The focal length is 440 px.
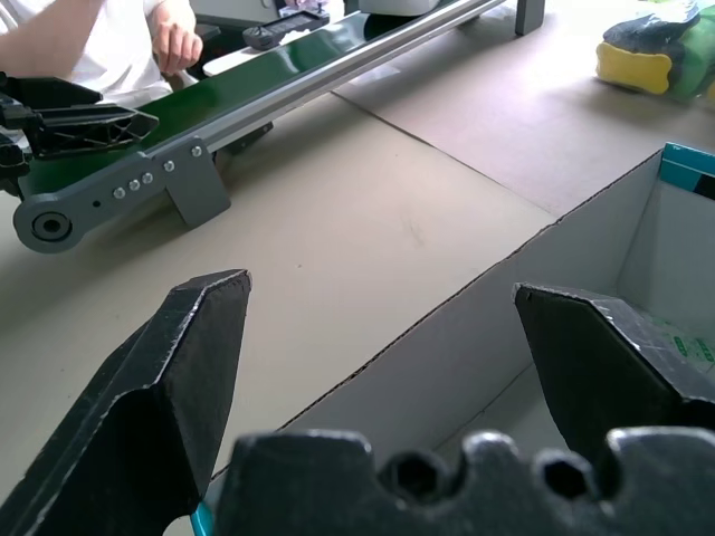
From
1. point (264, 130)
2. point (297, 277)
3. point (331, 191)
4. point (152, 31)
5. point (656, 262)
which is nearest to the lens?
point (656, 262)

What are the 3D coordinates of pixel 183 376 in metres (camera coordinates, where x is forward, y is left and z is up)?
(0.063, 0.024, -0.015)

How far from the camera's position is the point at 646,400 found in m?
0.062

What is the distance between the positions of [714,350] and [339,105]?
0.394m

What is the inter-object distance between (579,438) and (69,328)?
0.328 meters

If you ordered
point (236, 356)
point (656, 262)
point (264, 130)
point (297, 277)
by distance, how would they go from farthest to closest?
point (264, 130), point (297, 277), point (656, 262), point (236, 356)

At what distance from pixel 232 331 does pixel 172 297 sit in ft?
0.057

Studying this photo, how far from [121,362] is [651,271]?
0.935 feet

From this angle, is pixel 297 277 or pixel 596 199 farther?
pixel 297 277

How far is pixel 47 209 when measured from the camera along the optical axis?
0.922 ft

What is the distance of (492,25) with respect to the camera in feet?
1.910

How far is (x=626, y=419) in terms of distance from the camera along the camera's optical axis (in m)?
0.065

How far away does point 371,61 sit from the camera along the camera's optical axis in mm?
419

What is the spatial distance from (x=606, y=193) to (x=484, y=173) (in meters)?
0.161

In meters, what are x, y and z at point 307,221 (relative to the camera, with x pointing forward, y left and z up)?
(0.349, 0.034, 0.037)

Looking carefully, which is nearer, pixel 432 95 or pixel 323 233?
pixel 323 233

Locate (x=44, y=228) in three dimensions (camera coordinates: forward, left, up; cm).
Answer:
(28.6, 20.0, 2.6)

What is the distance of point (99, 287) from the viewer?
330mm

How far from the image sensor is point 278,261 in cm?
32.1

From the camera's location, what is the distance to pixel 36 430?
250 millimetres

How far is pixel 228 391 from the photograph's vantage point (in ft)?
0.269

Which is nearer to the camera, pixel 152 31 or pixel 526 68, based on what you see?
pixel 526 68

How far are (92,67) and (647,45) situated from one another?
2.797 feet
